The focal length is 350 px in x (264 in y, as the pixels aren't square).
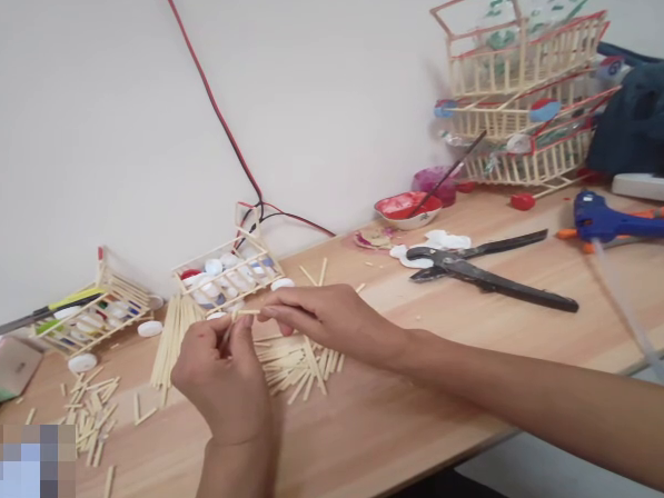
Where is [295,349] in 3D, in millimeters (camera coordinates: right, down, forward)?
(-43, 148, 392)

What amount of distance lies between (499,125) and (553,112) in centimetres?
8.2

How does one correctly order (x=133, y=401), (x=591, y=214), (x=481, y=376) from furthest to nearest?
(x=591, y=214) > (x=133, y=401) > (x=481, y=376)

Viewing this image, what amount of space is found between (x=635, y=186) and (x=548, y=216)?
0.327 feet

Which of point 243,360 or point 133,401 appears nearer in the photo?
point 243,360

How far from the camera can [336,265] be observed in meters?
0.514

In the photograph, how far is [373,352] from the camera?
28.9 cm

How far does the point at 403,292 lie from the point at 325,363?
0.483ft

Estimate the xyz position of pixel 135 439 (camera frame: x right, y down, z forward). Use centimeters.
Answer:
(-19.8, 25.4, 33.7)

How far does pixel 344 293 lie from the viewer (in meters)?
0.304

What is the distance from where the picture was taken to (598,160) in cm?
49.9

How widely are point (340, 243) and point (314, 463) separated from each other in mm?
376

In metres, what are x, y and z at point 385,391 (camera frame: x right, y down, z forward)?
(0.046, 0.172, 0.332)

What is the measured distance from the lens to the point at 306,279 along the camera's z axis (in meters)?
0.507

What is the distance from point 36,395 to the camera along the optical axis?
0.418 m

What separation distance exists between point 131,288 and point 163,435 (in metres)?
0.233

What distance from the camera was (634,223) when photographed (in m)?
0.413

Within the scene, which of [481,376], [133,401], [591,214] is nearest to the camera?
[481,376]

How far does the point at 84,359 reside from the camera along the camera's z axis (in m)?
0.429

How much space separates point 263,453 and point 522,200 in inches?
19.91

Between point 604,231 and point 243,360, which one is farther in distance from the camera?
point 604,231

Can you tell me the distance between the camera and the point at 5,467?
0.319m

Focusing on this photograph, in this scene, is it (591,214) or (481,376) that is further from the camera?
(591,214)
